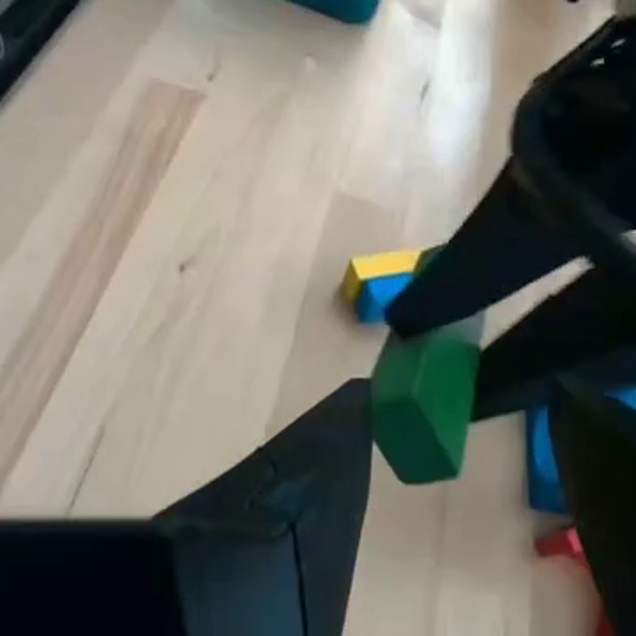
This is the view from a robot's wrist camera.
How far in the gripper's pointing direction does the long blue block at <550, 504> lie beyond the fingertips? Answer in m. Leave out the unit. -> 0.145
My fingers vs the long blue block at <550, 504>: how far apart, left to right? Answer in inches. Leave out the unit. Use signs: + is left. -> -2.5
